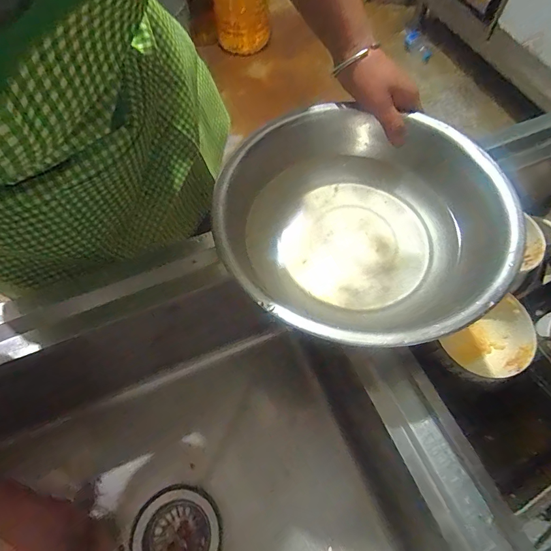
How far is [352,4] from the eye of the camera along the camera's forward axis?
14.52 inches

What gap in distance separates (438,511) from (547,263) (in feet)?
1.154

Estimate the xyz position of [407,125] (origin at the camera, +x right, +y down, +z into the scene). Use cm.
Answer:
(14.5, -16.5, 40.5)

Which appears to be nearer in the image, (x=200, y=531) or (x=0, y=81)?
(x=0, y=81)

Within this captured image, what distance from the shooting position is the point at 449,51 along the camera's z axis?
5.280ft

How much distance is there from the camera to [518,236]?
32.9 centimetres

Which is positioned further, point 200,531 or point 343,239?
point 200,531

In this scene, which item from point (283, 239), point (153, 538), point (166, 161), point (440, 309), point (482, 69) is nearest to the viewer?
point (440, 309)

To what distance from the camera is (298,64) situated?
1.716 meters

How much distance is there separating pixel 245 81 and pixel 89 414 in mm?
1757

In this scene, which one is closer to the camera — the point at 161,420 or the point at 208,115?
the point at 161,420

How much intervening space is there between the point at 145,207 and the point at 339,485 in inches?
18.20

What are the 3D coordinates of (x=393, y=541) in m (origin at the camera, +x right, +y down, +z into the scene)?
(0.136, 0.307, 0.424)

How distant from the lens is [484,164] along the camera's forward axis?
1.215 feet

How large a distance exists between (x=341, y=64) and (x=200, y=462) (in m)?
0.517

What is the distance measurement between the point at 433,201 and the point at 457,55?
156.9 cm

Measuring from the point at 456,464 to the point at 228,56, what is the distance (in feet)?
6.361

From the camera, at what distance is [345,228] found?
1.366ft

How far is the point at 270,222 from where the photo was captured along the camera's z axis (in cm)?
41.1

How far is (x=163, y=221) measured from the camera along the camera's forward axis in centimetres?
56.8

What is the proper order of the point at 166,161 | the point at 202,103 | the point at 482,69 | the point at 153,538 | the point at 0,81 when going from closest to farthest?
1. the point at 0,81
2. the point at 153,538
3. the point at 166,161
4. the point at 202,103
5. the point at 482,69

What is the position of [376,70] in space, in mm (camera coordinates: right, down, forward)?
(107, -216, 388)

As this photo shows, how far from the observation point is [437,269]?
0.382 metres
